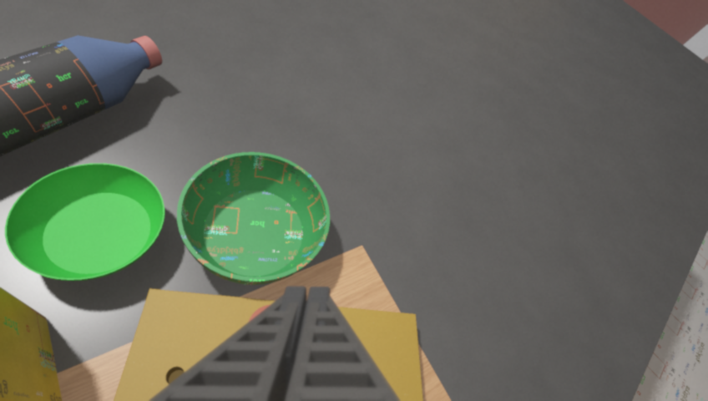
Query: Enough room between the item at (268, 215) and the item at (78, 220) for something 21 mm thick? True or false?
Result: False
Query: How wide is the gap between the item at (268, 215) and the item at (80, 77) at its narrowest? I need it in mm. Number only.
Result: 118
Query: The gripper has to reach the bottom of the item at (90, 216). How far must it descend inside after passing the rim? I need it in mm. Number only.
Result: 25
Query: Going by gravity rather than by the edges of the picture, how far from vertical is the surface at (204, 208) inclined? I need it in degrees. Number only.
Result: 33
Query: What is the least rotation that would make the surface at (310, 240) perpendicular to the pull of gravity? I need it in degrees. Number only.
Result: 61
